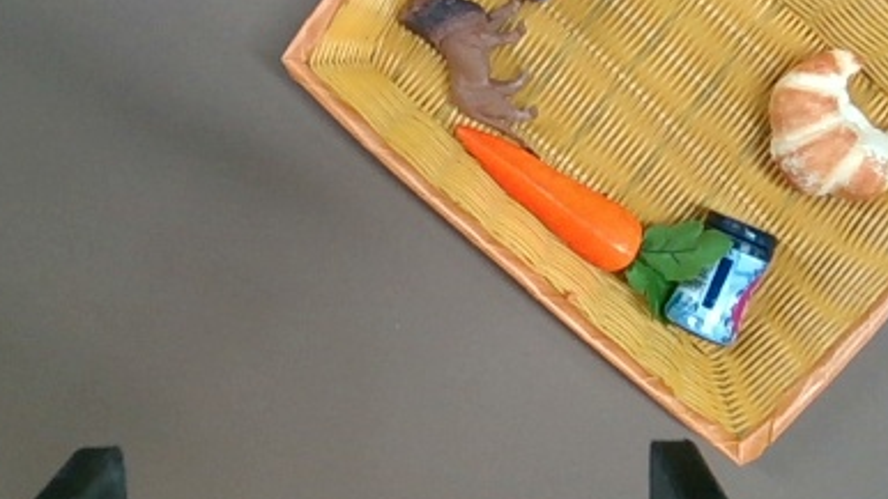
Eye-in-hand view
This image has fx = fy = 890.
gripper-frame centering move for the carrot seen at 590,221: 10.5 cm right and 4.6 cm down
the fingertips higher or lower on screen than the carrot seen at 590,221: lower
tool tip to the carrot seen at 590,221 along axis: 40.9 cm
